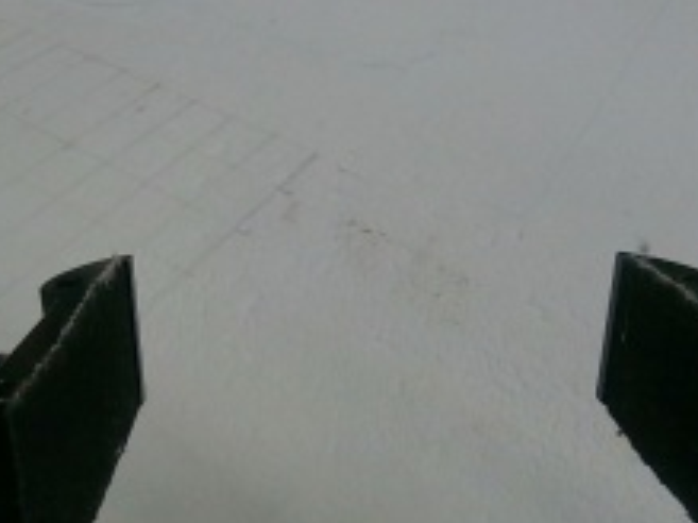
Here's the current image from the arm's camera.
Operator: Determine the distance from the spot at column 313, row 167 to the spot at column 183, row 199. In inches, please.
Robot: around 1.9 inches
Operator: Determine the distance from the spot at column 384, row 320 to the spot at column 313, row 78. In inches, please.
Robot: around 5.1 inches
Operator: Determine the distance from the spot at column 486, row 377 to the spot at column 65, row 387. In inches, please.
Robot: around 5.2 inches
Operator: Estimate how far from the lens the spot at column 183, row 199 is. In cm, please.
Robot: around 23.1 centimeters
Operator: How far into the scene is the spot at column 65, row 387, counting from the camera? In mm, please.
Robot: around 77 millimeters
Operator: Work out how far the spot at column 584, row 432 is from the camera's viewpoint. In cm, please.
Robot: around 17.9 centimeters
